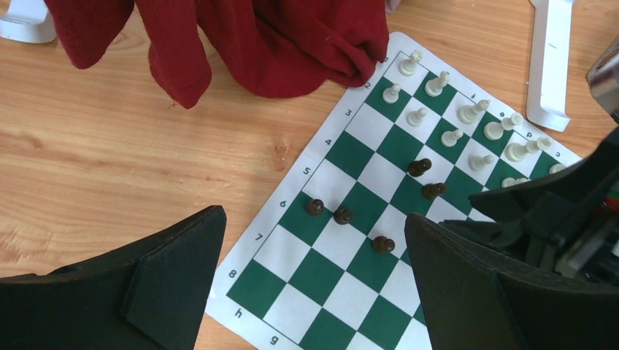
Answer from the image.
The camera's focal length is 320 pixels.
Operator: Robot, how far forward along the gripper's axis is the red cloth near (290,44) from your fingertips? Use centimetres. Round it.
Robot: 21 cm ahead.
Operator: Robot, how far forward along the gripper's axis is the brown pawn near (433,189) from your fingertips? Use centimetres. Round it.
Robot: 10 cm ahead.
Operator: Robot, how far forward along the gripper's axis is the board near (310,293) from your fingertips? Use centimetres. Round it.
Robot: 2 cm ahead.
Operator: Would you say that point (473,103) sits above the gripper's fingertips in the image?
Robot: Yes.
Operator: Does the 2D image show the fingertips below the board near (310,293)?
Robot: No.
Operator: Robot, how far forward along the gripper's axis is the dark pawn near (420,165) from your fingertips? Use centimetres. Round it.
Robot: 12 cm ahead.
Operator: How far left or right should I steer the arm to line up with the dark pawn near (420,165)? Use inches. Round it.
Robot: My estimate is 4 in right.
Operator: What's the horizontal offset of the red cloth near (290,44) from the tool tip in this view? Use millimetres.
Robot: It comes to 27 mm left.
